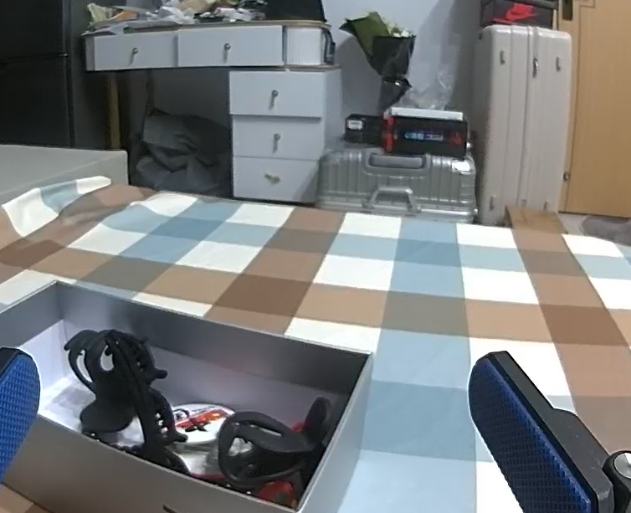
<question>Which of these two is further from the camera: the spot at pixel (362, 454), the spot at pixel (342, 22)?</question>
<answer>The spot at pixel (342, 22)</answer>
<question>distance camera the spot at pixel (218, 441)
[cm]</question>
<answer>22.0 centimetres</answer>
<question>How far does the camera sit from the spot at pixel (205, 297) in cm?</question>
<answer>39.9 centimetres</answer>
